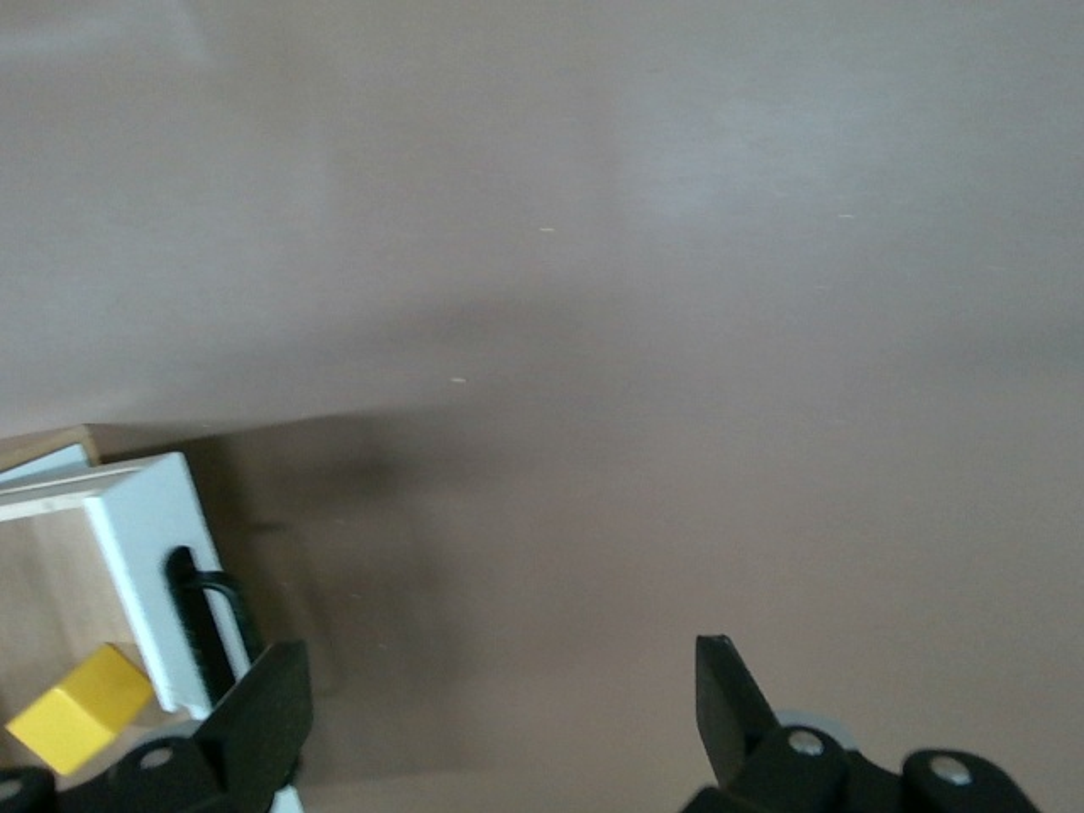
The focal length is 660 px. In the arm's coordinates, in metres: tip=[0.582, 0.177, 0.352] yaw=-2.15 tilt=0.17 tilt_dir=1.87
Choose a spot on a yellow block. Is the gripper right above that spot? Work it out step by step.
Yellow block: pixel (80, 715)
Spot straight below the gripper: (577, 373)
Offset right in the image: about -0.321 m
Offset up in the image: about -0.200 m
Image right, in the arm's axes = (cos(yaw), sin(yaw)) = (cos(-2.15), sin(-2.15)) = (-0.547, -0.837)
Image up, in the arm's axes = (-sin(yaw), cos(yaw)) = (0.837, -0.547)
Move = offset right * image right + offset up * image up = -0.321 * (-0.547, -0.837) + (-0.200) * (0.837, -0.547) = (0.008, 0.378) m
Target = tip + move = (0.582, 0.177) + (0.008, 0.378) = (0.590, 0.555) m
Distance to move = sqrt(0.008^2 + 0.378^2) = 0.378 m
Lined up (within 0.02 m)? 0.378 >= 0.02, so no
